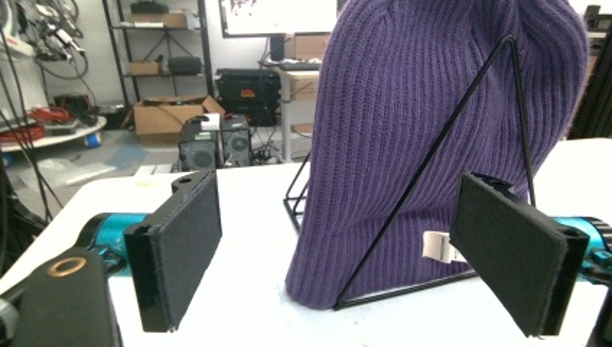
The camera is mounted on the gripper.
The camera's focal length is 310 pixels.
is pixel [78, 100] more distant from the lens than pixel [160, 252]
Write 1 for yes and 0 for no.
1
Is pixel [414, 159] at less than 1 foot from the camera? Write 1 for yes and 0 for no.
1
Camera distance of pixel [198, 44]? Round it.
Approx. 10 feet.
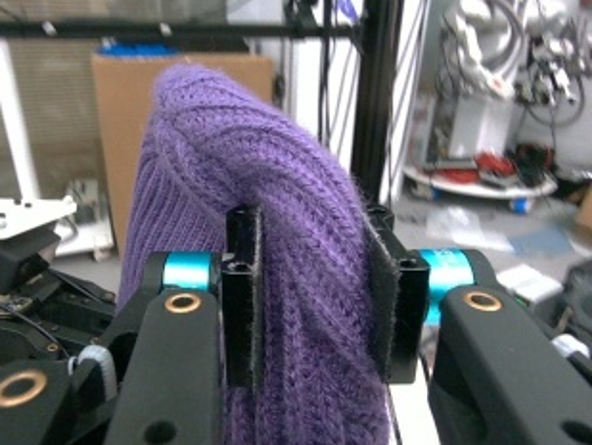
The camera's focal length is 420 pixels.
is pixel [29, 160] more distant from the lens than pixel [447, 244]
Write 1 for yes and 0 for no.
0
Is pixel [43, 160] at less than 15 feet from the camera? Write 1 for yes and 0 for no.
1
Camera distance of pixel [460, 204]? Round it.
Approx. 9 feet.
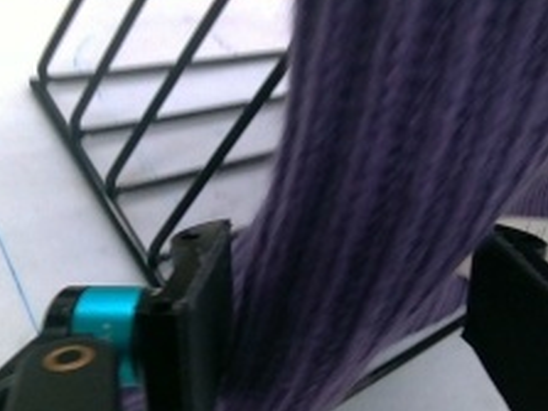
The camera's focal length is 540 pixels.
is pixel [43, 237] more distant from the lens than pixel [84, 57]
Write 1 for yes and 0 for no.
0
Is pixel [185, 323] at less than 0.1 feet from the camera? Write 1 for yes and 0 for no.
0
